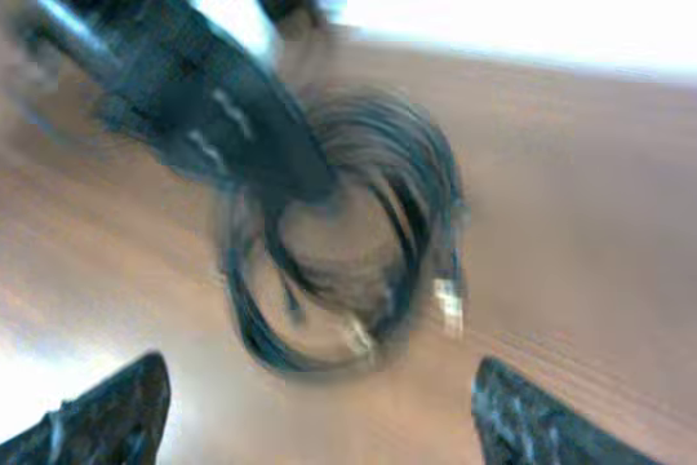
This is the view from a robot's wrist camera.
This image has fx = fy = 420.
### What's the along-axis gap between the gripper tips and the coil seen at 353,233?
about 34.6 cm

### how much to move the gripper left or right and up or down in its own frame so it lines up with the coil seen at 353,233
3.0 cm right / 12.2 cm down

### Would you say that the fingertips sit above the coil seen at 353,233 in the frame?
no

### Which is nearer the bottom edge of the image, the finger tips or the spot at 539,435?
the spot at 539,435

